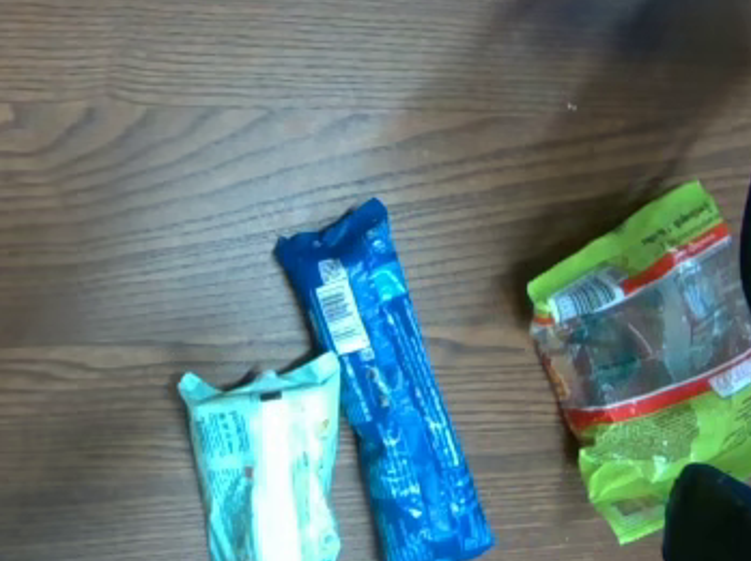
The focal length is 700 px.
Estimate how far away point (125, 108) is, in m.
0.363
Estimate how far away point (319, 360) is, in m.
0.353
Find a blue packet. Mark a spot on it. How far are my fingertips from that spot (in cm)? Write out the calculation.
Where the fingertips would meet: pixel (279, 503), depth ≈ 9.5 cm
Blue packet: pixel (338, 261), depth ≈ 35.4 cm
Forward = object depth - fingertip depth = 35.4 - 9.5 = 25.9 cm
Right of the fingertips ≈ 2.7 cm
Down from the fingertips ≈ -3.1 cm
Total distance = sqrt(forward^2 + right^2 + down^2) = sqrt(25.9^2 + 2.7^2 + (-3.1)^2) = 26.2 cm
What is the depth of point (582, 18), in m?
0.415
